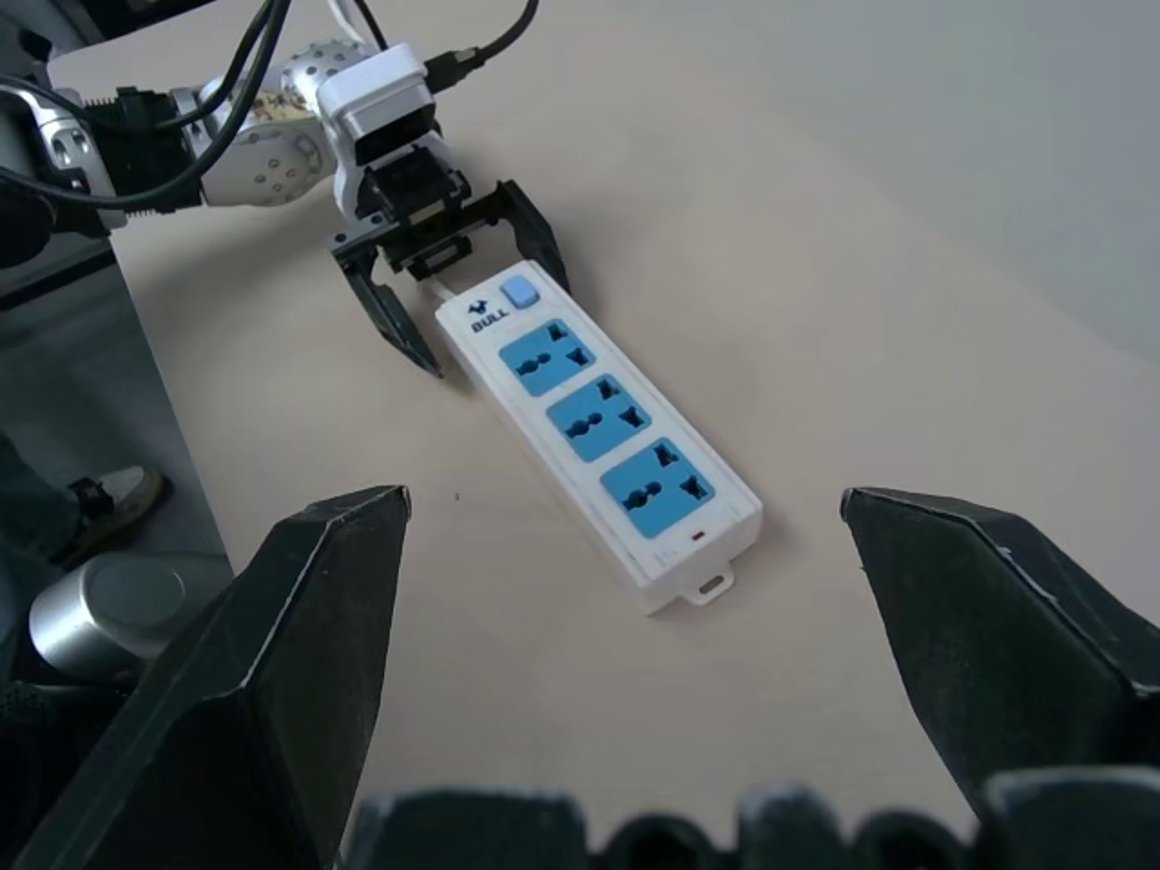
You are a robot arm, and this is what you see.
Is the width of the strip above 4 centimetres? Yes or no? yes
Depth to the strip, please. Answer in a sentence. The z-distance from the camera to the strip is 28.8 centimetres.
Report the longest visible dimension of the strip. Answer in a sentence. Measured end to end, the strip is approximately 17.9 centimetres.
